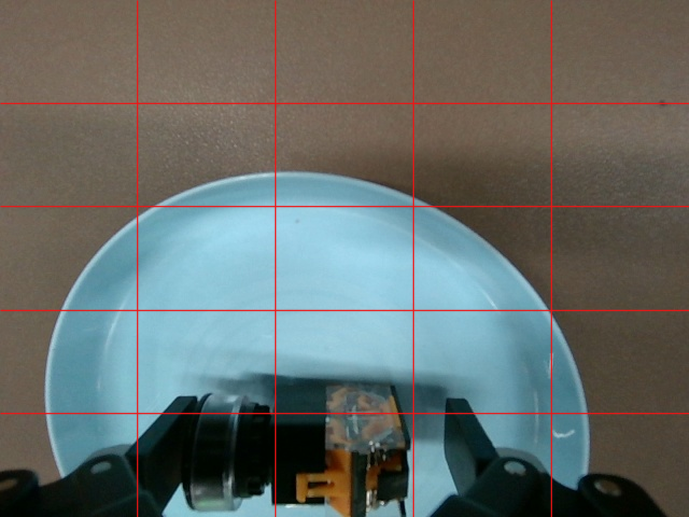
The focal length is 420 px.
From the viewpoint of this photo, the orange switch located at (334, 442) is 4.7 inches away.
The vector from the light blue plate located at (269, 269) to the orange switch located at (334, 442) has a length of 2.3 inches.
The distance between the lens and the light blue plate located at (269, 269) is 5.6 inches.
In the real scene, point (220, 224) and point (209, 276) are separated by 0.8 inches, point to point.
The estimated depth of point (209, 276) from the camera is 5.7 inches.
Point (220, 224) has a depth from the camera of 5.4 inches.
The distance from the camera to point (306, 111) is 5.3 inches.
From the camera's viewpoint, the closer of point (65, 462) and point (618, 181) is point (618, 181).
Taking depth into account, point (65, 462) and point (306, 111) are 6.0 inches apart.
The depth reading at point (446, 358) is 5.6 inches.
